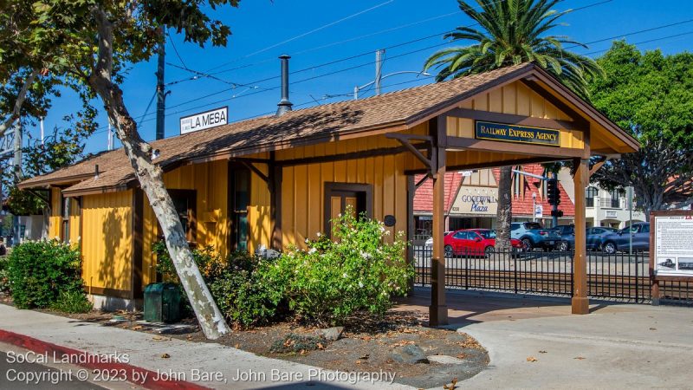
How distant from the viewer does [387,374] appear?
8438 millimetres

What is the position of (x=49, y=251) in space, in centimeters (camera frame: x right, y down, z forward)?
(-676, 129, 1599)

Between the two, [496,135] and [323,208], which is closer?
[496,135]

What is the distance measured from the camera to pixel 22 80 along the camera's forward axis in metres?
20.3

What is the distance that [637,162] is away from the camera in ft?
139

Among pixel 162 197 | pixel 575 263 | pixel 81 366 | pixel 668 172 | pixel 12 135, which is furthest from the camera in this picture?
pixel 668 172

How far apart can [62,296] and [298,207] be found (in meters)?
5.84

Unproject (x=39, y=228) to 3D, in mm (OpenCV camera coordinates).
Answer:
(-12041, 1308, 27500)

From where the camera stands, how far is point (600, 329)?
37.4 ft

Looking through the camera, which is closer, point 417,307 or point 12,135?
point 417,307

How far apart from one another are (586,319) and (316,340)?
17.8ft

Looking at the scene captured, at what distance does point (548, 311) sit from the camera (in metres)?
14.1

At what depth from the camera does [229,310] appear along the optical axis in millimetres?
11672

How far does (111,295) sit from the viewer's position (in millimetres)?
15469

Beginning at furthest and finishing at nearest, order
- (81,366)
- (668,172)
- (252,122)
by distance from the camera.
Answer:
(668,172) → (252,122) → (81,366)

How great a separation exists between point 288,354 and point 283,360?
1.26 ft

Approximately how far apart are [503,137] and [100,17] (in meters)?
7.39

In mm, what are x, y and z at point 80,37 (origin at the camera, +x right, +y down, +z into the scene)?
(-5077, -2997, 13367)

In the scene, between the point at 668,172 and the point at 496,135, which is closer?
the point at 496,135

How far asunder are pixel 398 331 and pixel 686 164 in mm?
35726

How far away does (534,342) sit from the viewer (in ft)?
33.8

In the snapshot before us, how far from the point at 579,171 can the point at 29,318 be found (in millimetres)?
11372

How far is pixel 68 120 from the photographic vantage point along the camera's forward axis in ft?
82.5
